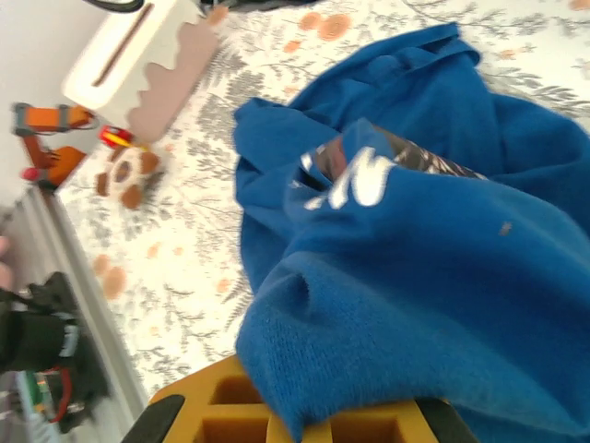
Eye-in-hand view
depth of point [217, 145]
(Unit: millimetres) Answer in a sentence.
The camera is separated from point [217, 145] by 444 mm.
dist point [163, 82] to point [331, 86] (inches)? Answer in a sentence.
From point [163, 82] to point [331, 86] it is 9.0 in.
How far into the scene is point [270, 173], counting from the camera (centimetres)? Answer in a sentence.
In this image, the depth of point [270, 173] is roughly 32.6 cm.
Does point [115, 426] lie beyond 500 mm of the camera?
Nope.
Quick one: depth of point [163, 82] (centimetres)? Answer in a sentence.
The z-distance from the camera to point [163, 82] is 46.3 cm.
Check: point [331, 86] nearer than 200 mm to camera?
Nope.
